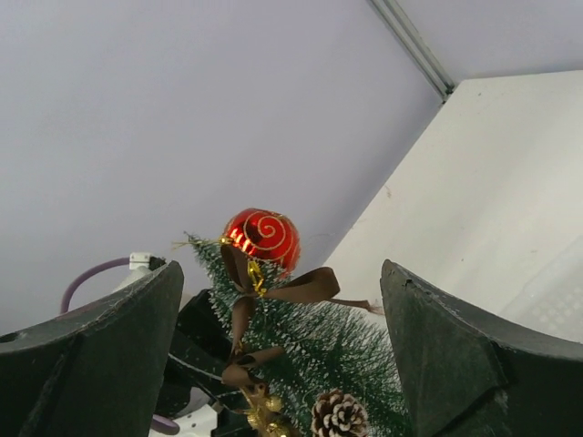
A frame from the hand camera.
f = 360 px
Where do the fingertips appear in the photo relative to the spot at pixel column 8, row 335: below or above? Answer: above
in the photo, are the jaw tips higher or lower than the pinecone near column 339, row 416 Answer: higher
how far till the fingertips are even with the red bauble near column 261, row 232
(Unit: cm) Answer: 8.5 cm
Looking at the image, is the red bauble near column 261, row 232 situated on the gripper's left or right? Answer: left
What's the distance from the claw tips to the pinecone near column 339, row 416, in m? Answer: 0.121 m
